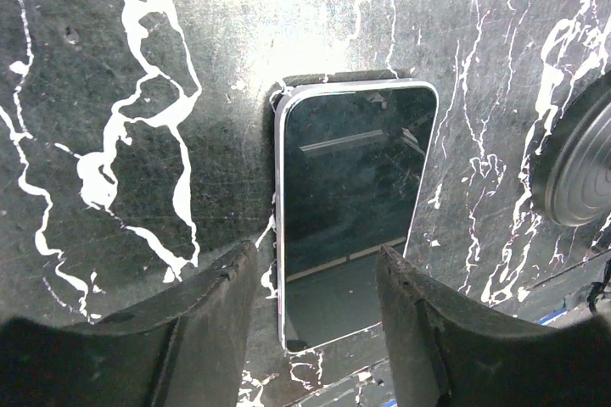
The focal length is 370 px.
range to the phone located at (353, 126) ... 6 inches
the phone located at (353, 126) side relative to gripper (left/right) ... right
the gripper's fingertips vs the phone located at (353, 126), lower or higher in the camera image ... lower
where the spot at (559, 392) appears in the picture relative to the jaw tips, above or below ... below
